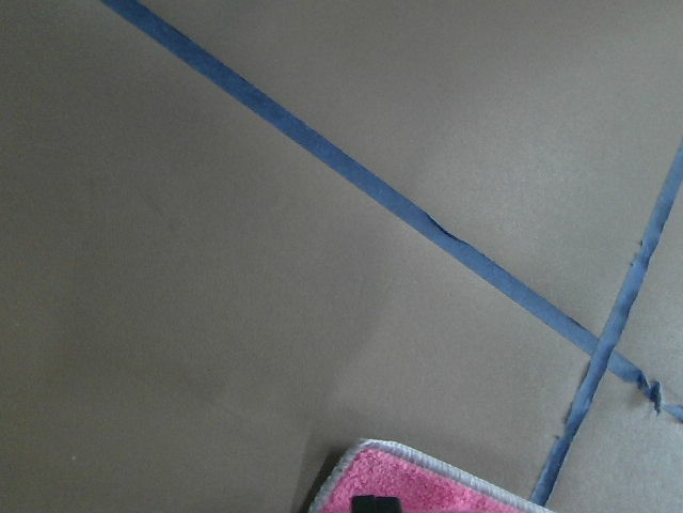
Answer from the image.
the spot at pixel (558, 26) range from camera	27.2cm.
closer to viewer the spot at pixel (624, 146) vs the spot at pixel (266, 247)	The spot at pixel (266, 247).
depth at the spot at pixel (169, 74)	21.2cm.
